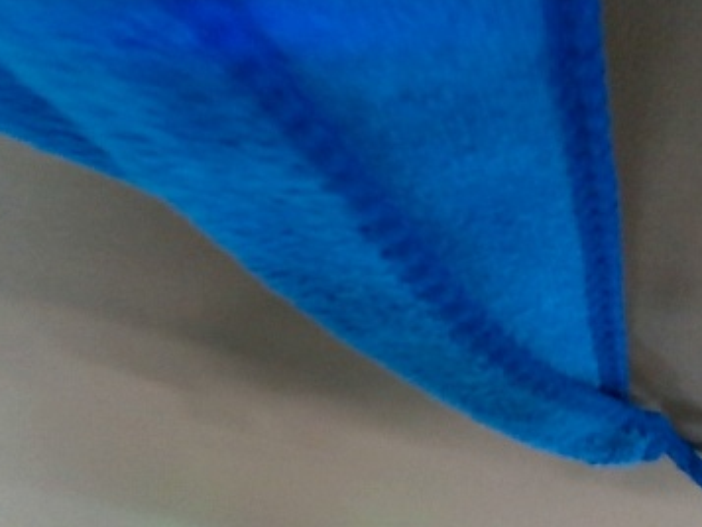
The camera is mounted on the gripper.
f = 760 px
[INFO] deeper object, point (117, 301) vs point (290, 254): point (117, 301)
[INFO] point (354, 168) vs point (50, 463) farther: point (50, 463)
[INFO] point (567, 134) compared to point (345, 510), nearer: point (567, 134)
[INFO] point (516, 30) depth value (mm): 84
